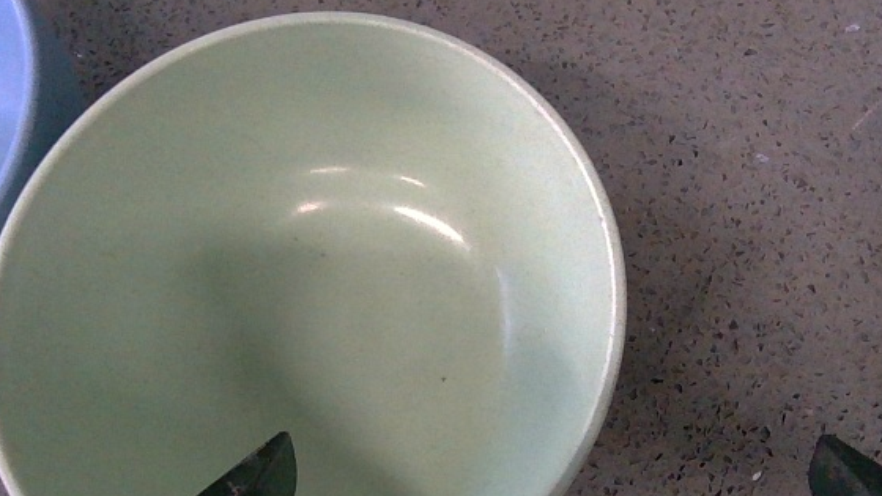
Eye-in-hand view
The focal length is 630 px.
If this photo were rotated 180 degrees, would the blue bowl @ (33, 98) end up right of centre?
Answer:
Yes
After the wrist spins the camera 360 degrees about its viewing axis, where does the blue bowl @ (33, 98) appear, left or right?
Answer:
Left
